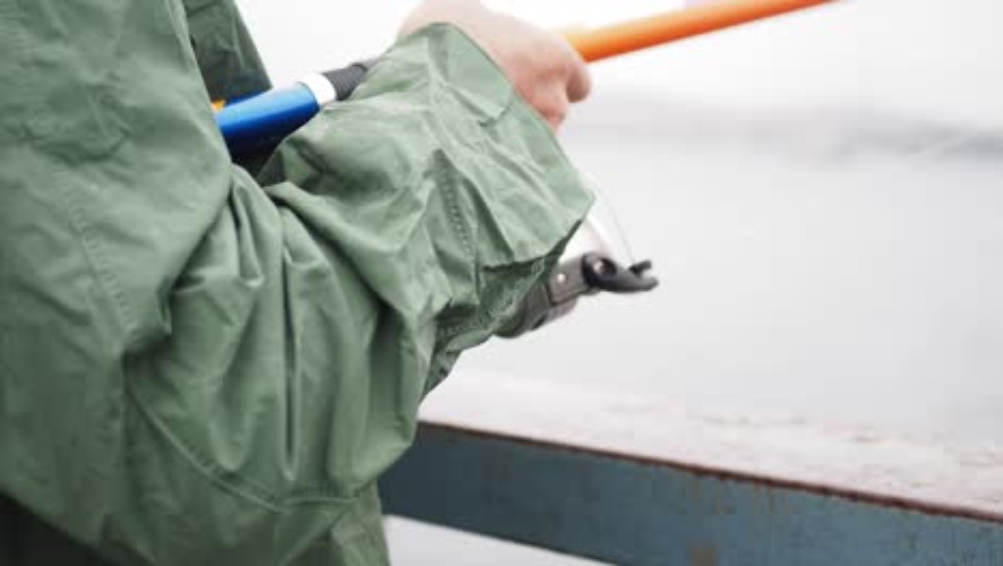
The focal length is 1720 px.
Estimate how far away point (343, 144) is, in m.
0.91
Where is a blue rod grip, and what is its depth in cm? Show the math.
Location: (266, 118)
Opposite edges: (223, 136), (316, 99)
Apparent size = √((316 − 223)² + (136 − 99)²) = 100 px
Physical size ≈ 6.5 cm
Distance from the camera = focal length × physical size ÷ apparent size = 1720 × 6.5 ÷ 100 = 111.8 cm
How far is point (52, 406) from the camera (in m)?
0.80
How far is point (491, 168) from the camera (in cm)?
94.4
